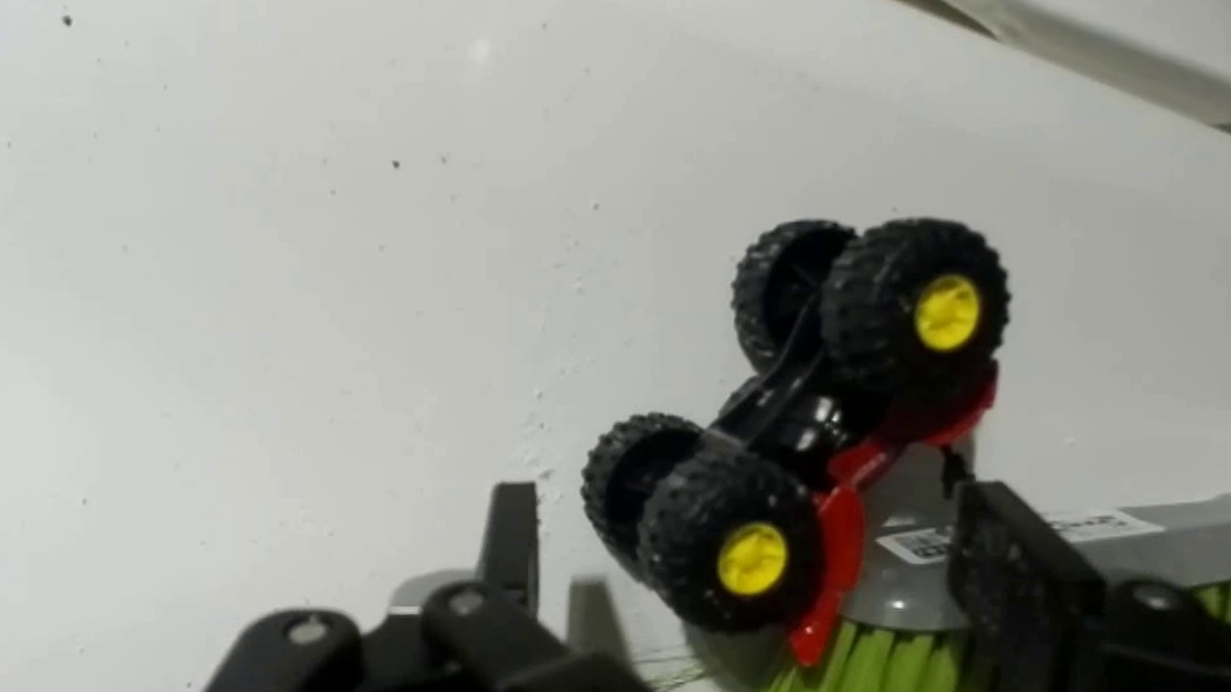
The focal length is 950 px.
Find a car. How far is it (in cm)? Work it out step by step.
Location: (722, 504)
Edge pixels: (667, 604), (964, 227)
Span in pixels = sqrt((964 - 667)^2 + (604 - 227)^2) = 480 px
Physical span ≈ 7.9 cm
Depth = focal length * physical span / span in pixels = 950 * 7.9 / 480 = 15.6 cm
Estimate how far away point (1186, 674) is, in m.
0.097
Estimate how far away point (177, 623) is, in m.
0.197
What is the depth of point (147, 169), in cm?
18.6
